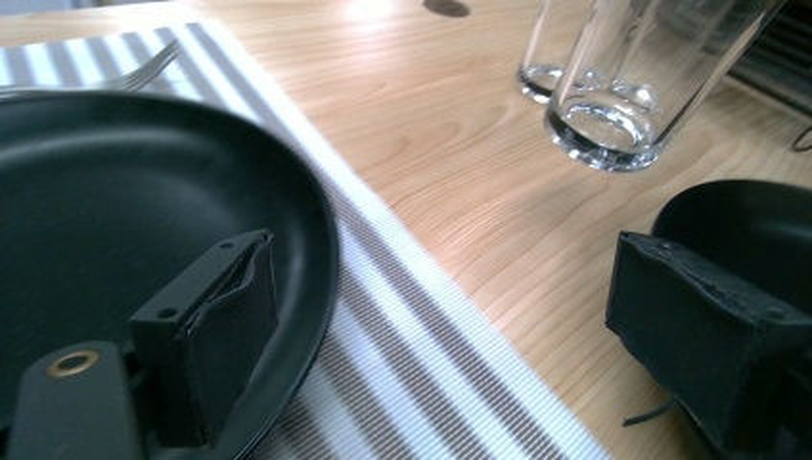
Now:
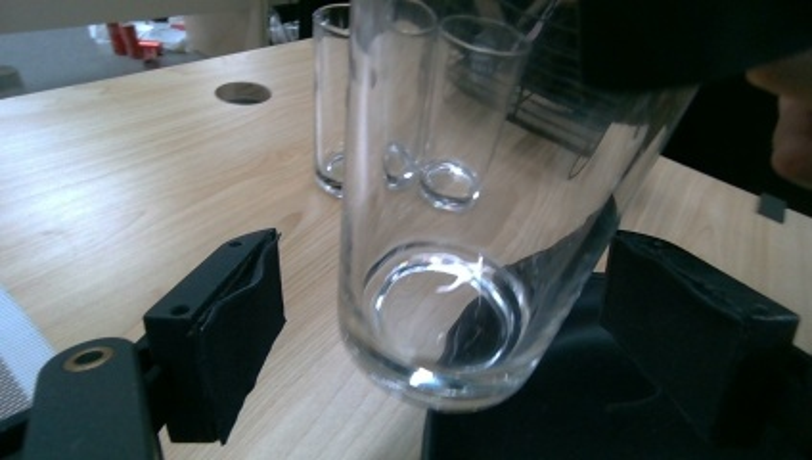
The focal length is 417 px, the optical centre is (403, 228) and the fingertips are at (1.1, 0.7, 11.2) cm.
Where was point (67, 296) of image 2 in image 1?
[343, 129]
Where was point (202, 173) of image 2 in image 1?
[423, 64]
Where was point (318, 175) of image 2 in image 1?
[521, 79]
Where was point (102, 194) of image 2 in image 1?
[351, 67]
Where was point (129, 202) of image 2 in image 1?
[372, 75]
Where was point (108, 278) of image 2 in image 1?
[368, 123]
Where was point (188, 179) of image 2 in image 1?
[413, 66]
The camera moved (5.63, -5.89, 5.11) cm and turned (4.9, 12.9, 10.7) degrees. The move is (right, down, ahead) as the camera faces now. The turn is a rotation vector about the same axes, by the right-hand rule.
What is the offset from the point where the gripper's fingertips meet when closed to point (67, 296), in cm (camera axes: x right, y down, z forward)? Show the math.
Match in image 1: (343, 129)
Lens distortion: small
Without the rotation = (343, 129) rotated by (-4.9, -12.9, -10.7) degrees = (229, 183)
Shift in x = 229 - 67 = 162 px
Pixels from centre = 229 - 403 = -174 px
Depth = (focal length × move right - pixels from centre × move ahead) / shift = (417 × 5.63 - (-174) × 5.11) / 162 = (2347.71 - (-889.14)) / 162 = 3236.85 / 162 = 20.0 cm
Right of the camera ≈ -16.3 cm
Down from the camera ≈ 3.3 cm
Offset = (right, down, depth) - fingertips = (-16.3, 3.3, 20.0) - (1.1, 0.7, 11.2) = (-17.4, 2.6, 8.8) cm
Between the fingers? no
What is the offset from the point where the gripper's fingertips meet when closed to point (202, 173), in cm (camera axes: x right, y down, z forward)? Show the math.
Match in image 1: (423, 64)
Lens distortion: small
Without the rotation = (423, 64) rotated by (-4.9, -12.9, -10.7) degrees = (302, 109)
Shift in x = 302 - 202 = 100 px
Pixels from centre = 302 - 403 = -101 px
Depth = (focal length × move right - pixels from centre × move ahead) / shift = (417 × 5.63 - (-101) × 5.11) / 100 = (2347.71 - (-516.11)) / 100 = 2863.82 / 100 = 28.6 cm
Right of the camera ≈ -14.0 cm
Down from the camera ≈ -3.8 cm
Offset = (right, down, depth) - fingertips = (-14.0, -3.8, 28.6) - (1.1, 0.7, 11.2) = (-15.1, -4.5, 17.4) cm
Between the fingers? no
